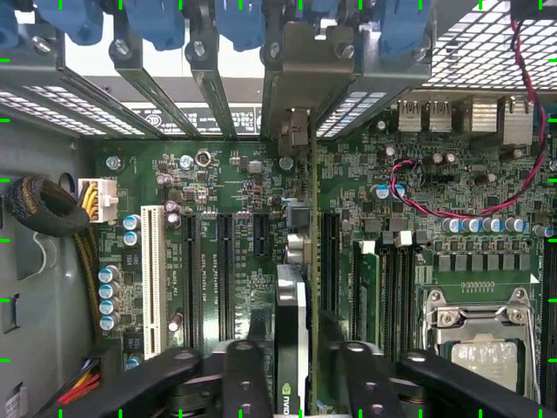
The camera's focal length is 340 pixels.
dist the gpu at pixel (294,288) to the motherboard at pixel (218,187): 9 centimetres
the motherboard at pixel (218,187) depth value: 20 centimetres
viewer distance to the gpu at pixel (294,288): 14 centimetres
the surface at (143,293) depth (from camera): 20 centimetres
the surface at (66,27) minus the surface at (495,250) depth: -13 centimetres
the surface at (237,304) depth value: 20 centimetres
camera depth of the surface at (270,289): 21 centimetres
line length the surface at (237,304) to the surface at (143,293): 6 centimetres
